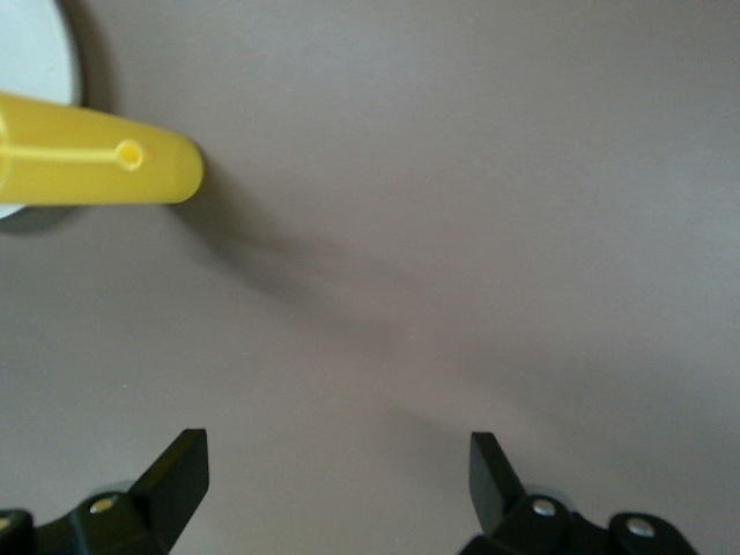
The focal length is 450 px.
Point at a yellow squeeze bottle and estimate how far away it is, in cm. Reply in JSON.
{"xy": [65, 155], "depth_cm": 20.0}
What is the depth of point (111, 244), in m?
0.325
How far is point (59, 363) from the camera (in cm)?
35.5
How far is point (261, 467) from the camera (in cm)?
33.6
